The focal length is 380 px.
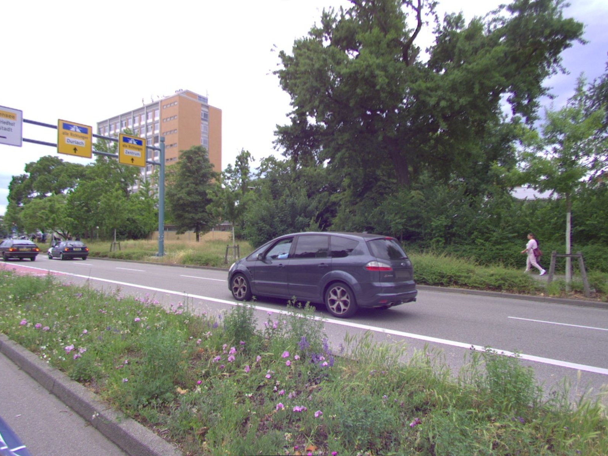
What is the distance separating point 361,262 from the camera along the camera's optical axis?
22.8 feet

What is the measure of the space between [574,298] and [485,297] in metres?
2.03

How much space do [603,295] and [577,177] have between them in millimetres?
3037

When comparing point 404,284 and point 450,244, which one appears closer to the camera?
point 404,284

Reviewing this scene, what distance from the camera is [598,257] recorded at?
14.7 metres

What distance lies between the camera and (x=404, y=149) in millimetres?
21880

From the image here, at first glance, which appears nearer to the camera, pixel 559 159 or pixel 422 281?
pixel 422 281

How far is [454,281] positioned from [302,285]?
2.84 meters

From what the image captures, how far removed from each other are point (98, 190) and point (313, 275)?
162 feet

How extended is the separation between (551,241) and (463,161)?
38.6 feet

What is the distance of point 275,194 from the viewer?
3283 cm

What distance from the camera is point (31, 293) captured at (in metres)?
7.27

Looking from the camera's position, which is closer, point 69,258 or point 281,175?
point 69,258

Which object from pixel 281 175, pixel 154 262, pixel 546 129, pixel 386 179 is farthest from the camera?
pixel 281 175

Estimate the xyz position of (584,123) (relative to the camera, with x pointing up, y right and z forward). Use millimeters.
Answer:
(2495, 6876, 9617)

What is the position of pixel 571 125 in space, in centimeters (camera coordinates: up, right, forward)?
(260, 700, 1026)

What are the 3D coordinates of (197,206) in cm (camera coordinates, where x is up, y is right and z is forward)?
(217, -1136, 3978)

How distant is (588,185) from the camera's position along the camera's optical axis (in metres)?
10.4

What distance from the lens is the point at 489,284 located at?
1146 cm

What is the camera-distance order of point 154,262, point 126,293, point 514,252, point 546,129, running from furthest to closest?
point 154,262 > point 514,252 > point 546,129 > point 126,293

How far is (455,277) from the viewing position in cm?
691

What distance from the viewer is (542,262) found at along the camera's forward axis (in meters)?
15.1

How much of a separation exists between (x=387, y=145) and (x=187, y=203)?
76.2 ft
